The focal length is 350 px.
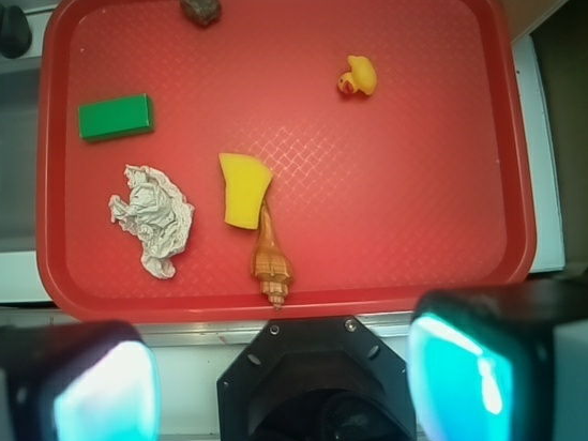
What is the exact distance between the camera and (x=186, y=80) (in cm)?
31.4

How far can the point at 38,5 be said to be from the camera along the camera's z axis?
0.316 m

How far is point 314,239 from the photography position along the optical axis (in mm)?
308

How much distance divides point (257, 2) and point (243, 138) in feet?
0.439

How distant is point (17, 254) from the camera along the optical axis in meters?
0.295

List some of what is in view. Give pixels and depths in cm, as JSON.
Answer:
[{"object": "green block", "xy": [116, 117], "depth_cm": 29.9}, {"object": "tray", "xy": [420, 225], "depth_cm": 31.2}]

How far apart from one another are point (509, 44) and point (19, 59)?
0.467 m

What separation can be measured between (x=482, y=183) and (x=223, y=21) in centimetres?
28.1

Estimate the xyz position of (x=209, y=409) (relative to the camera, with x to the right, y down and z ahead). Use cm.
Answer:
(-7.1, 16.0, 29.1)

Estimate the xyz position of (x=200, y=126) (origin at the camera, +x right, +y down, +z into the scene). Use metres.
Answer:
(-0.083, -0.083, 0.311)

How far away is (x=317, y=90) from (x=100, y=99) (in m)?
0.198

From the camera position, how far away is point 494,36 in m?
0.322

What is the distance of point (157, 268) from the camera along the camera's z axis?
0.281 meters

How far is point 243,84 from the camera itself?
316 mm

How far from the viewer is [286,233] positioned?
30.6 cm
